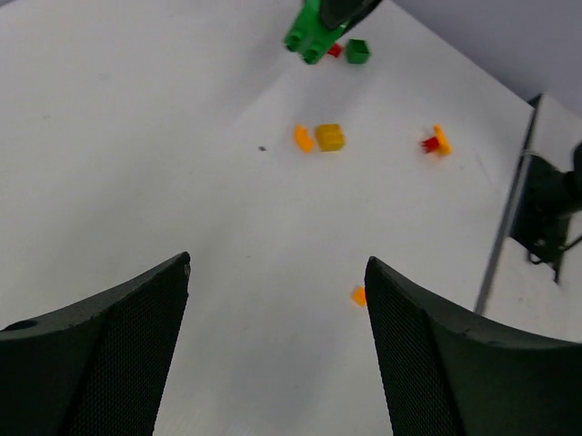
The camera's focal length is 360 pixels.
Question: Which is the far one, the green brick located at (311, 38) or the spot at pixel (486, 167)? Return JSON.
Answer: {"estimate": "spot at pixel (486, 167)"}

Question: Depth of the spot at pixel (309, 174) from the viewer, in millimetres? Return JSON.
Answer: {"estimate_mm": 465}

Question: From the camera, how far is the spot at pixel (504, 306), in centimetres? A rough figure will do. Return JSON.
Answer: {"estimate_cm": 48}

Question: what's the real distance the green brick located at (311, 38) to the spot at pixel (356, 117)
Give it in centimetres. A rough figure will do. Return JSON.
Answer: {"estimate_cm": 29}

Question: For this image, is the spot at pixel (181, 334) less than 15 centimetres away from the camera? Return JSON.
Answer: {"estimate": false}

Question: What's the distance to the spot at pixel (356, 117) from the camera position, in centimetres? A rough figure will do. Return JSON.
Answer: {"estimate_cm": 53}

